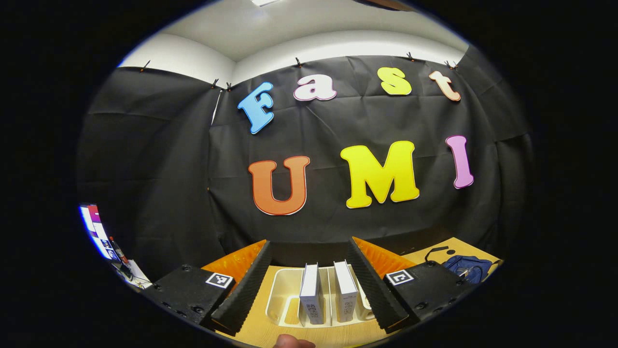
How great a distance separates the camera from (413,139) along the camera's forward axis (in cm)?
54.6

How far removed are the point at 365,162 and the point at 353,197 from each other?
0.17 meters

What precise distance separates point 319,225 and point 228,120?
86.2 cm

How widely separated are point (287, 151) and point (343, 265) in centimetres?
56.0

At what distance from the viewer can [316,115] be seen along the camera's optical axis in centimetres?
66.9

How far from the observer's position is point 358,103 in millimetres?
623

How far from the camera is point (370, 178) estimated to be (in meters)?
0.58

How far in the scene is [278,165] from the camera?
0.69 metres

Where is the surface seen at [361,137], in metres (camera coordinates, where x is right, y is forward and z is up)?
(0.222, 0.602, 0.182)

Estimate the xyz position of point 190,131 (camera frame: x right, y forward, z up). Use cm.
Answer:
(-70.6, 67.5, 30.0)

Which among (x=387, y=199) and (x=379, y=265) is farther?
(x=387, y=199)

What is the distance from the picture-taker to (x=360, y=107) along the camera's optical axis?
24.37 inches

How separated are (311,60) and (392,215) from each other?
1.16m

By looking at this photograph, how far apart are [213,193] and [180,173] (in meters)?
0.23

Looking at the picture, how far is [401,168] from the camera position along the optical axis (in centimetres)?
55.5

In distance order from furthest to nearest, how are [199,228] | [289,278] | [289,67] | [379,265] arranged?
[289,67] → [199,228] → [289,278] → [379,265]

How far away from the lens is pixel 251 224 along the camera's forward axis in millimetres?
702

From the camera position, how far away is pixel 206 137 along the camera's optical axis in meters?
0.78

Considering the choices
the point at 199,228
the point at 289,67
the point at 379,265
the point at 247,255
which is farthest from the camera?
the point at 289,67

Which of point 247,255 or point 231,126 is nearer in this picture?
point 247,255

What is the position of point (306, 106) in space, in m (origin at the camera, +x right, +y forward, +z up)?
(-0.010, 0.694, 0.394)

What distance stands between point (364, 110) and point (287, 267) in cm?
94.1
